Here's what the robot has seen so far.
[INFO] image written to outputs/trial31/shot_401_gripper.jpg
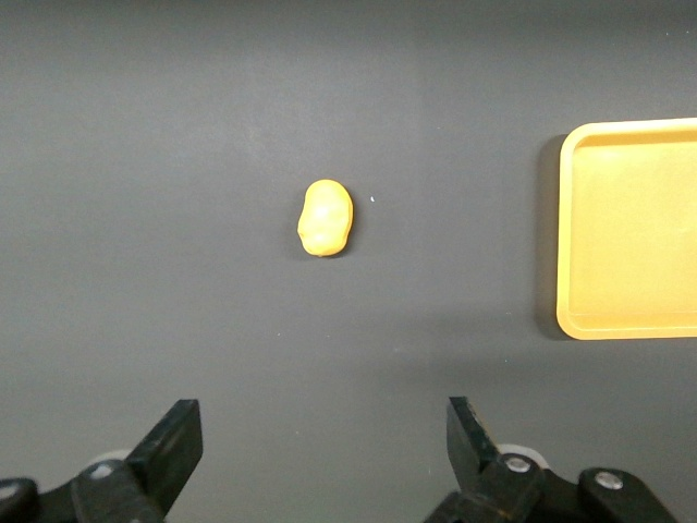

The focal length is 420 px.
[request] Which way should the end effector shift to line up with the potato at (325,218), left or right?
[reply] left
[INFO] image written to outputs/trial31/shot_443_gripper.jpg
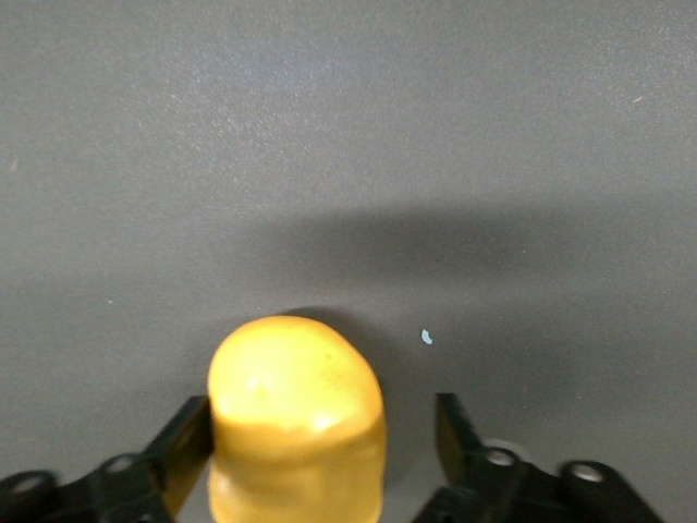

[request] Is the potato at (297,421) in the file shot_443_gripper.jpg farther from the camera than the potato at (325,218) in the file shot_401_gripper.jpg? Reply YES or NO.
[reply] NO
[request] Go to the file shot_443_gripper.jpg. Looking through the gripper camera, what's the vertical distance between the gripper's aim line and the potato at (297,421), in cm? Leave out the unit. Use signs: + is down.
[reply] -1.8
